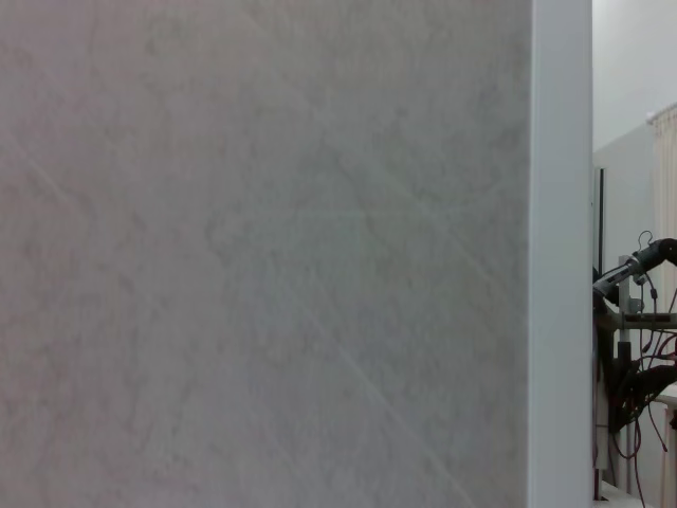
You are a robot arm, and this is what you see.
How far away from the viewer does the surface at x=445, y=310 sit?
approximately 65 cm
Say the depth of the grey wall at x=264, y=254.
approximately 64 cm
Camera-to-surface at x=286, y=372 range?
approximately 63 cm
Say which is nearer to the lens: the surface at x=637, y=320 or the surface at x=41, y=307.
the surface at x=41, y=307
